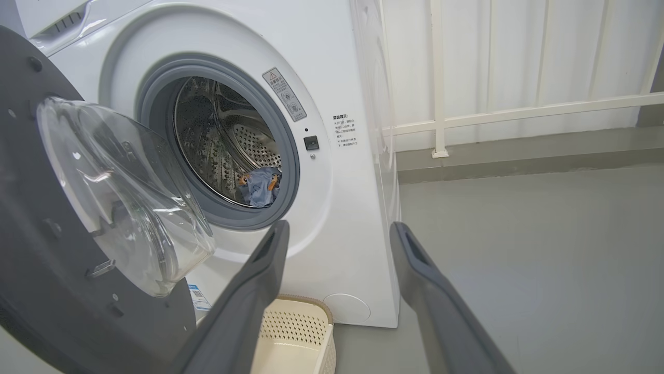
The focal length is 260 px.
Range to point (332,285)?
A. 51.4 cm B. 77.2 cm
A
Range to point (250,22)?
A. 32.4 cm B. 14.9 cm
A
Range to point (609,88)?
A. 61.2 cm B. 93.6 cm C. 143.1 cm
B
Range to point (90,65)?
A. 11.8 cm B. 41.1 cm C. 22.1 cm D. 6.4 cm
B
